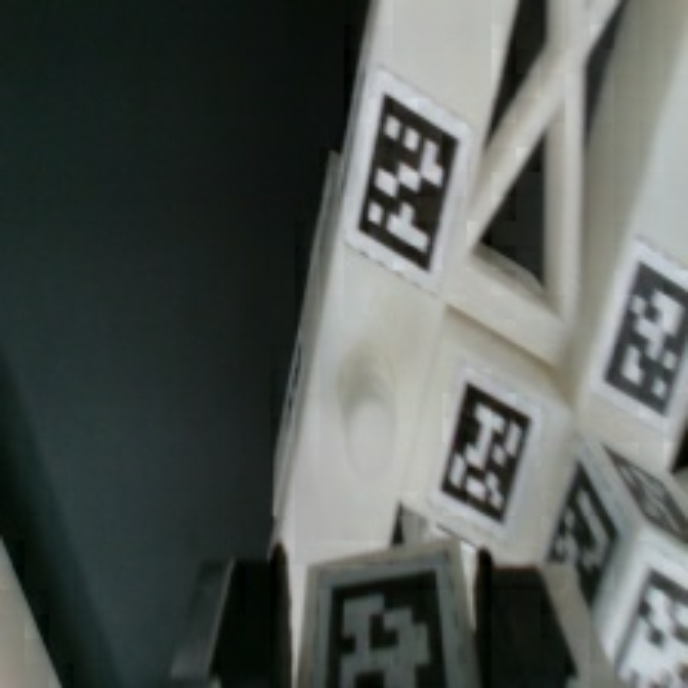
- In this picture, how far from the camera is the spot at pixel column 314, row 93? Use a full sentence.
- The spot at pixel column 314, row 93 sits 0.213 metres from the camera.
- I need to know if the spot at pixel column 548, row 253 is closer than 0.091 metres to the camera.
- no
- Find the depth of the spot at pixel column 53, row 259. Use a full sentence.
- From the lens, the spot at pixel column 53, row 259 is about 0.224 metres away.
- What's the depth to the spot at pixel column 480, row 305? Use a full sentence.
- The spot at pixel column 480, row 305 sits 0.130 metres from the camera.
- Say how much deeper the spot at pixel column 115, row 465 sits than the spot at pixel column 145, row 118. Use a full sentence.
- Relative to the spot at pixel column 145, row 118, the spot at pixel column 115, row 465 is further back by 0.034 metres.
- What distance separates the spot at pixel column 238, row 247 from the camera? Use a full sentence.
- The distance between the camera and the spot at pixel column 238, row 247 comes out to 0.226 metres.
